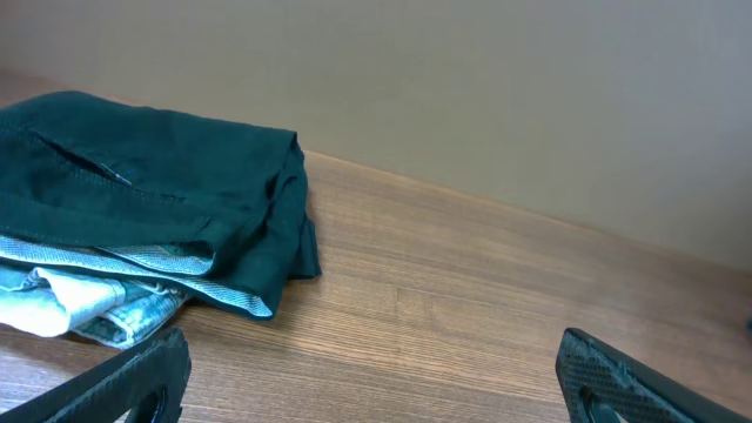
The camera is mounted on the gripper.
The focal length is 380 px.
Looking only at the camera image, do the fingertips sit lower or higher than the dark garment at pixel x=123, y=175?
Lower.
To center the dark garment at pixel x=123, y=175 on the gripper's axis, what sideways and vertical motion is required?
8.0 inches to the left, then 1.4 inches down.
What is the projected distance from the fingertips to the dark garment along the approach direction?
Approximately 8.5 inches.
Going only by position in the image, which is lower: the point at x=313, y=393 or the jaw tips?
The point at x=313, y=393.
